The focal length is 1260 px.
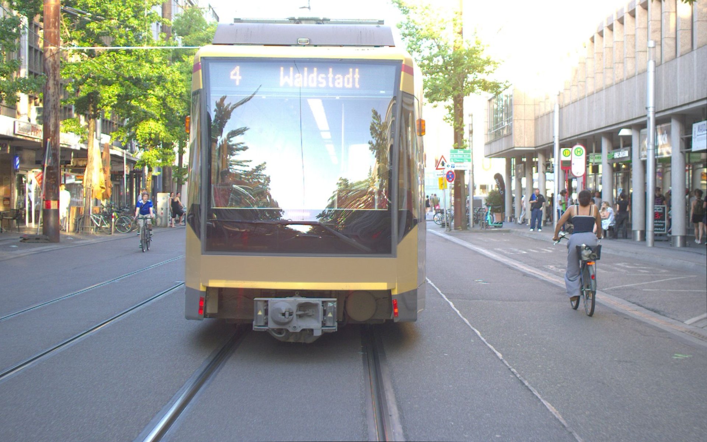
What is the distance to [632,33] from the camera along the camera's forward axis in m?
43.0

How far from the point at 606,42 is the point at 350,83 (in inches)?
1424

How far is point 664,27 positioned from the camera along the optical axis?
38.0 meters

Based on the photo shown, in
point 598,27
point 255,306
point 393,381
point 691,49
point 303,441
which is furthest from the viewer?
point 598,27

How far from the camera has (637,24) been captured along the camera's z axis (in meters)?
41.3

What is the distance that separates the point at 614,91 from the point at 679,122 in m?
4.95

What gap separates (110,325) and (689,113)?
24.8 meters

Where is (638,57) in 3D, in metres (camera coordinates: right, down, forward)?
(9.44, -5.18, 41.42)

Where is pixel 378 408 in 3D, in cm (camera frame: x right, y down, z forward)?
(20, 139, 919)

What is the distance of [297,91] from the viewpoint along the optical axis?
1202 cm

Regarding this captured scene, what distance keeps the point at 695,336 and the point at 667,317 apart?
2.63 m

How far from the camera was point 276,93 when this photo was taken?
39.3 feet

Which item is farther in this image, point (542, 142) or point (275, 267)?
point (542, 142)

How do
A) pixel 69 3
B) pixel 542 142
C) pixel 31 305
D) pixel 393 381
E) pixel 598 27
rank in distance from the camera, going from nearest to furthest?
pixel 393 381, pixel 31 305, pixel 69 3, pixel 598 27, pixel 542 142

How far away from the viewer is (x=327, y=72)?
1202 centimetres

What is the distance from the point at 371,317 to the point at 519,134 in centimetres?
5365

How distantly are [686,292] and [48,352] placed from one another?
12.0 meters

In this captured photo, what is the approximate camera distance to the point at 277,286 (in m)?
11.3

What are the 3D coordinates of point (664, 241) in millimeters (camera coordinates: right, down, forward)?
(9099, 721, 36617)

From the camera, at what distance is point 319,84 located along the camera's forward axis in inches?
474

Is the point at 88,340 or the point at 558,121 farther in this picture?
the point at 558,121

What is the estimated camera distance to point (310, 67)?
39.4ft

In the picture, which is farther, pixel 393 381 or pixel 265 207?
pixel 265 207
